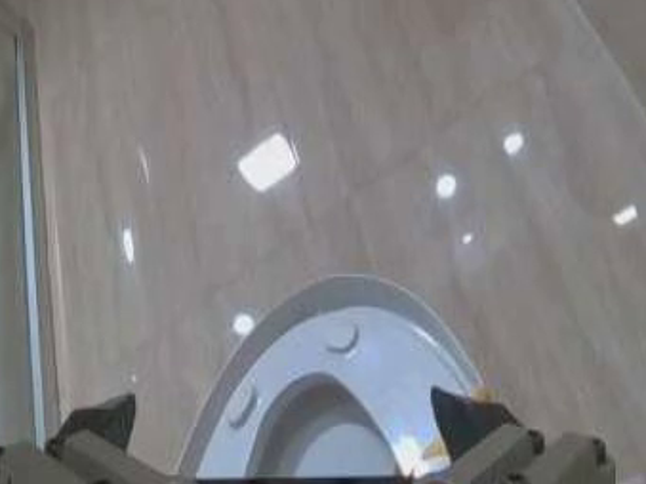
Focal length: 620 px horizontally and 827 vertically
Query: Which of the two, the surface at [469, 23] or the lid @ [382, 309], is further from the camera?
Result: The surface at [469, 23]
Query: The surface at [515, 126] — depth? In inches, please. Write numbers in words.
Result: Thirty-seven inches
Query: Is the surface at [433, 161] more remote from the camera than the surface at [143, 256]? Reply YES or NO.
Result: NO
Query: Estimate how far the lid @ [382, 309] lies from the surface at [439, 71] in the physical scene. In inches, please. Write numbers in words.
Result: Nineteen inches
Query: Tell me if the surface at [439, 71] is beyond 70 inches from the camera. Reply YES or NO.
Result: NO
